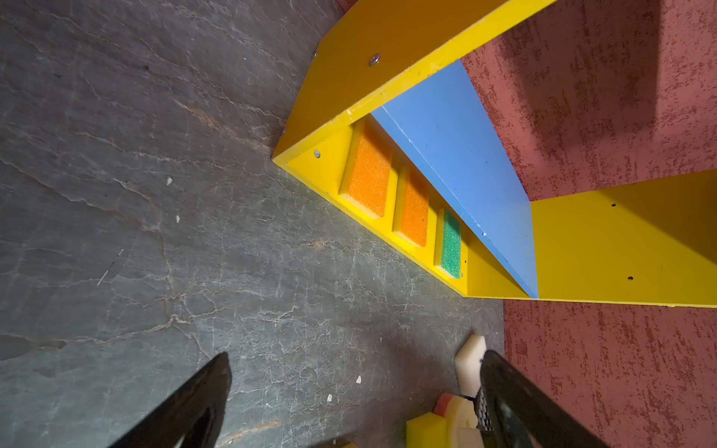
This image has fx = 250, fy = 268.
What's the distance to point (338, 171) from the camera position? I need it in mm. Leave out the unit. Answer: 328
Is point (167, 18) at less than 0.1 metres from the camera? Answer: no
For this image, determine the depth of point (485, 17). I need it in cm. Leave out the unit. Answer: 12.5
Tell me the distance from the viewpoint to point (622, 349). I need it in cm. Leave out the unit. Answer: 62.0
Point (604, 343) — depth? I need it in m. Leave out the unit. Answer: 0.646
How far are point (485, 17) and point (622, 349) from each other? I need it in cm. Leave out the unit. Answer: 86.5
